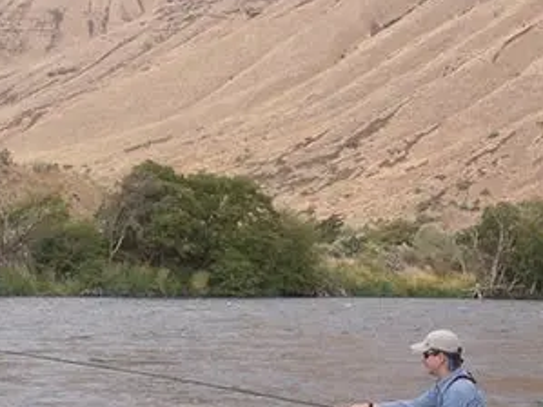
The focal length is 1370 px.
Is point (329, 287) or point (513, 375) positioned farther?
point (329, 287)

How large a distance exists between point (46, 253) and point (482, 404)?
41876mm

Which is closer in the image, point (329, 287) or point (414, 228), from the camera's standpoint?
point (329, 287)

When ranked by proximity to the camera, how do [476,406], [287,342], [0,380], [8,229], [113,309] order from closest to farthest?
[476,406] < [0,380] < [287,342] < [113,309] < [8,229]

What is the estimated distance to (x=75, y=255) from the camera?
172ft

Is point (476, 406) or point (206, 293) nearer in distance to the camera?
point (476, 406)

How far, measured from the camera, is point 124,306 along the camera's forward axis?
43100 mm

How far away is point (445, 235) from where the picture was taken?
65979mm

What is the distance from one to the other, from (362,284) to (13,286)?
15.6 m

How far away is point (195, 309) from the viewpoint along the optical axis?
42024mm

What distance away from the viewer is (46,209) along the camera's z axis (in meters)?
52.7

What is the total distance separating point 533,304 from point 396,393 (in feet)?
109

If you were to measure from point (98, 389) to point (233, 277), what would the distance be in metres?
33.5

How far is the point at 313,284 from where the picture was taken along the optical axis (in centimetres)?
5552

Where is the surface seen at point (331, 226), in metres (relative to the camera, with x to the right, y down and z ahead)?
(3.34, 1.26, 76.33)

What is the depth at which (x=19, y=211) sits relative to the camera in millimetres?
52442

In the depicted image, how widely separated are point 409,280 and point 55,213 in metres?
15.8

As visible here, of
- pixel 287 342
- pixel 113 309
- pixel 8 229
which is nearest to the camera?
pixel 287 342

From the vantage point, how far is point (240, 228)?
54260 millimetres

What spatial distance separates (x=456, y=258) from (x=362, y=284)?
6.15 meters

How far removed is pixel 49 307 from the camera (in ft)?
133

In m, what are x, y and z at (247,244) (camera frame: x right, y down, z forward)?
(-0.92, 1.61, 54.03)

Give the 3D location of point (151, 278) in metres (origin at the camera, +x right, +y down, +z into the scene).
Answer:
(-4.44, 2.81, 51.31)
